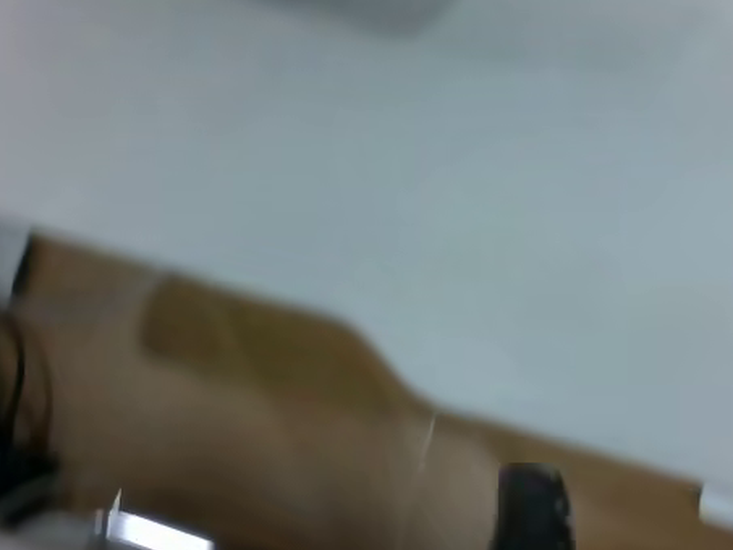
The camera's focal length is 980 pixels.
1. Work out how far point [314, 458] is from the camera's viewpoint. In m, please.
It's roughly 1.45 m from the lens.
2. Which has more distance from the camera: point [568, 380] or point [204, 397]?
Point [204, 397] is further away.
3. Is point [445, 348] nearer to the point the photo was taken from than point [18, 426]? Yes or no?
Yes
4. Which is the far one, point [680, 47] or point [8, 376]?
Point [8, 376].
